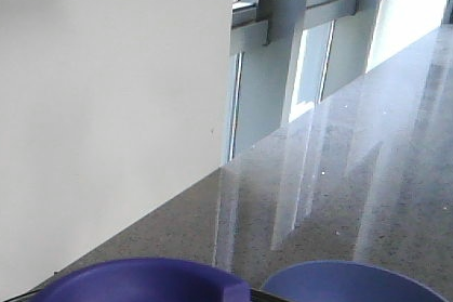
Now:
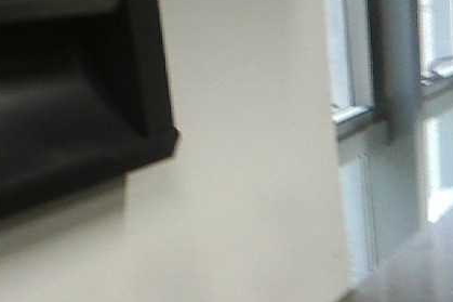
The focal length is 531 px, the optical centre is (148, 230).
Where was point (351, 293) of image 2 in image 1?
[219, 171]
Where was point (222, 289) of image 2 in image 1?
[96, 141]
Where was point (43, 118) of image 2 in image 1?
out of view
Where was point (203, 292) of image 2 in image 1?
[76, 141]
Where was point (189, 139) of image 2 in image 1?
out of view
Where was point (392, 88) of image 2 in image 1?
out of view
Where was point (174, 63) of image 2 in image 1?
out of view
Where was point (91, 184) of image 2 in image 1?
out of view
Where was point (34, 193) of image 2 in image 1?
out of view
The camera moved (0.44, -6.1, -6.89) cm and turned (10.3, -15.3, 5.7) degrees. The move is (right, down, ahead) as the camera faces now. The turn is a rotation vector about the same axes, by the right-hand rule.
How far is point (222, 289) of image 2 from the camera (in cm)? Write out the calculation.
In image 1: (96, 141)
Lens distortion: small
Without the rotation = (96, 141) rotated by (-10.3, 15.3, -5.7) degrees = (235, 236)
Parallax in y = 236 - 289 = -53 px
Pixels from centre = 236 - 230 = 6 px
Depth = (focal length × move down - pixels from centre × move ahead) / parallax = (531 × (-6.1) - 6 × (-6.89)) / (-53) = (-3239.1 - (-41.34)) / (-53) = -3197.76 / (-53) = 60.3 cm
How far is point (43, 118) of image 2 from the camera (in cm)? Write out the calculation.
In image 1: out of view, so can't triangulate
Estimated depth ≈ 37.5 cm
